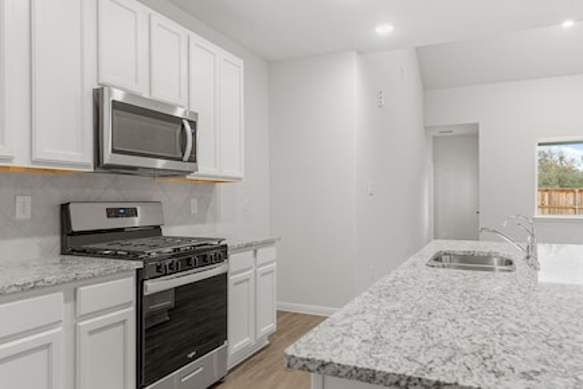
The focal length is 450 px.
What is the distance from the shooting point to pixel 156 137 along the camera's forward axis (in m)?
2.60

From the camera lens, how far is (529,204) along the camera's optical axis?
24.1 ft

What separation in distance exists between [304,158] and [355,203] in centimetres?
69

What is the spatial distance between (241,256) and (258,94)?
2.07 meters

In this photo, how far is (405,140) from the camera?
6.54m

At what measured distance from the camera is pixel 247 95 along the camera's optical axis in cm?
436

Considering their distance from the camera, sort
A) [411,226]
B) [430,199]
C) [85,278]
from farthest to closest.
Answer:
[430,199]
[411,226]
[85,278]

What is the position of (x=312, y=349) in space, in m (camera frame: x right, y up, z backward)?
(0.04, -0.31, -0.89)

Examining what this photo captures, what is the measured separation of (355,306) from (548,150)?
7.43 m

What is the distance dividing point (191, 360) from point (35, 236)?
1.04 m

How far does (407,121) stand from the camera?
264 inches

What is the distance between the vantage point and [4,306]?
1569 mm

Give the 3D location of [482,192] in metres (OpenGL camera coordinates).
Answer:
(3.27, 0.02, -7.64)

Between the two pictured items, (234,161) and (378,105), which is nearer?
(234,161)

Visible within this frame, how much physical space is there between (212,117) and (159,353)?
167cm

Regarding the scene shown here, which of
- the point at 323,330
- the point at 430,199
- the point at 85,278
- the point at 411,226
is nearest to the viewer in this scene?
the point at 323,330

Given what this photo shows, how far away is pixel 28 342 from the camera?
164cm

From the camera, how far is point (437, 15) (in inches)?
142

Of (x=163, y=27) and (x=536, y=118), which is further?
(x=536, y=118)

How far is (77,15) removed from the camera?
7.20ft

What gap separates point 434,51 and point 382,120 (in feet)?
8.65

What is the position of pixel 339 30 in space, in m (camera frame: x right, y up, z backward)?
(0.41, 1.38, -3.90)
